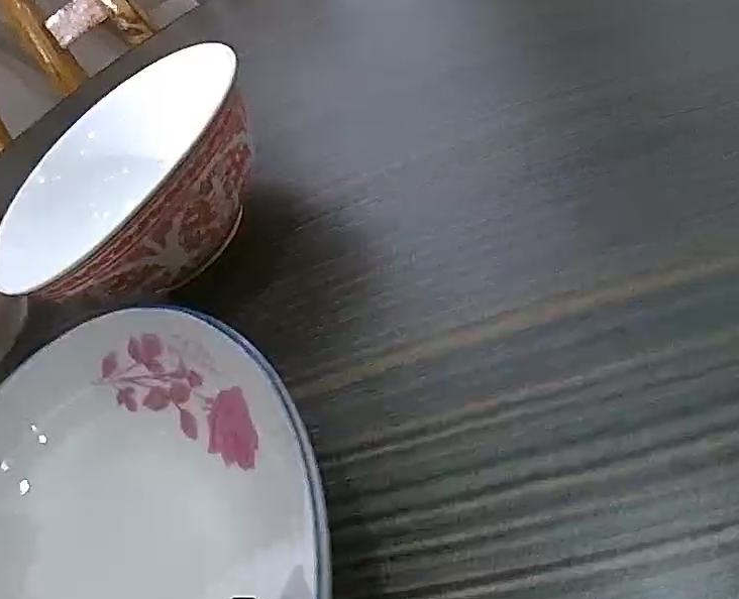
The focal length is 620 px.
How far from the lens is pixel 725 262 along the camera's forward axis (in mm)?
129

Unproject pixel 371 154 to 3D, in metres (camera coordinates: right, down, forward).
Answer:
(0.001, -0.049, 0.208)

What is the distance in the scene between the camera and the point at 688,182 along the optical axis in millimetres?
146

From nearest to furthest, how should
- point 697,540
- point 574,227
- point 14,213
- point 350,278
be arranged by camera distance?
point 697,540 < point 574,227 < point 350,278 < point 14,213

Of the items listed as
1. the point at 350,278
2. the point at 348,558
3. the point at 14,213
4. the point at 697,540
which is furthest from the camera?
the point at 14,213

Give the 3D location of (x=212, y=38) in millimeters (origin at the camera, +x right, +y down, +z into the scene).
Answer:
(-91, -171, 365)

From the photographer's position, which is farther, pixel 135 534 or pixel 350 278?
pixel 350 278

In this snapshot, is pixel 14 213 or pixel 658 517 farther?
pixel 14 213

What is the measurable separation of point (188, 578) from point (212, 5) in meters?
0.411

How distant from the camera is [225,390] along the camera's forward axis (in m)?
0.139

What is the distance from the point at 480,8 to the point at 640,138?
113 millimetres

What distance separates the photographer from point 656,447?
11.2 centimetres

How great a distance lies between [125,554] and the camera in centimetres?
14.4

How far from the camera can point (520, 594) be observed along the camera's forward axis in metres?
0.106

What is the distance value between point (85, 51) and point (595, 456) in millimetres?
667

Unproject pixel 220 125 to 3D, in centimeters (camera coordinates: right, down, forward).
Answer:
(-4.0, -5.1, 17.1)

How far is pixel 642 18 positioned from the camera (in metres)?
0.195

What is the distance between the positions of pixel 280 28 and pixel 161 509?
0.269 metres

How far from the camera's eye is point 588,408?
124 mm

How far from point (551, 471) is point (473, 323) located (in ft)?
0.141

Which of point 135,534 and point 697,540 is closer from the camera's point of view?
point 697,540

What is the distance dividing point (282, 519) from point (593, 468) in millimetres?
65

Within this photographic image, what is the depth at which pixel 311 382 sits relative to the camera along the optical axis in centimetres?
16.0
